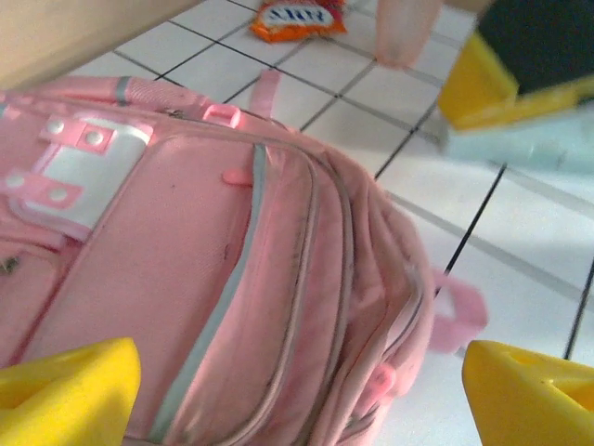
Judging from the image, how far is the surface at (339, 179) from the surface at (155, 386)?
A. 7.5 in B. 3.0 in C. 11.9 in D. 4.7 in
A

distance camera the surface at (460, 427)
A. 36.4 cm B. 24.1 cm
B

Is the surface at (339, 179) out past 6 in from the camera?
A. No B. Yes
B

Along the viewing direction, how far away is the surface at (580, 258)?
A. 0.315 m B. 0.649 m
A

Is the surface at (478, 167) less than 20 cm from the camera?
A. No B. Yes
A

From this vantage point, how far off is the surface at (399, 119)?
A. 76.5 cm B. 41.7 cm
B

